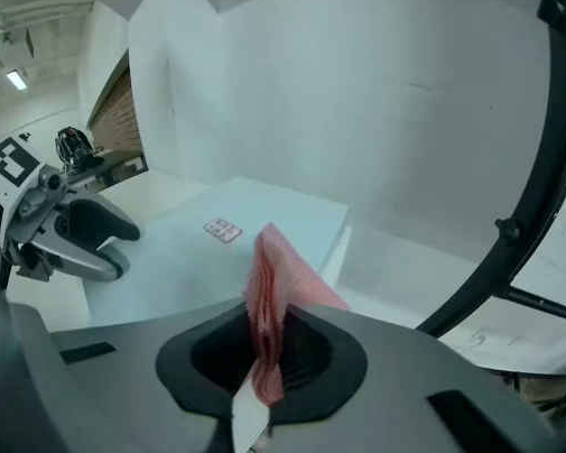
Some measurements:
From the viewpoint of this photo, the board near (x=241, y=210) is 24.7 centimeters away.
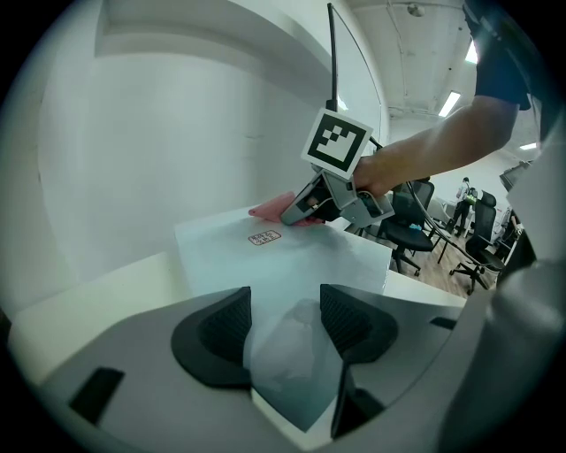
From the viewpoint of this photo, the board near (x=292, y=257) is 13.5 centimeters away.
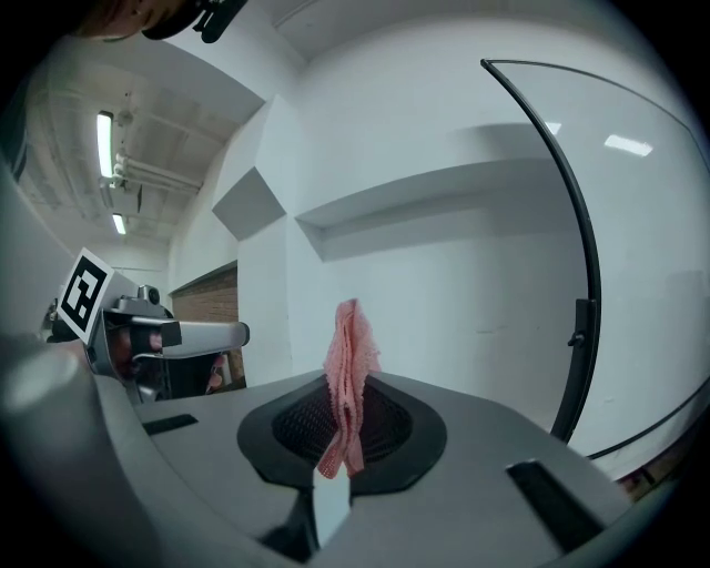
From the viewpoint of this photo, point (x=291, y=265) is 54.9 centimeters away.
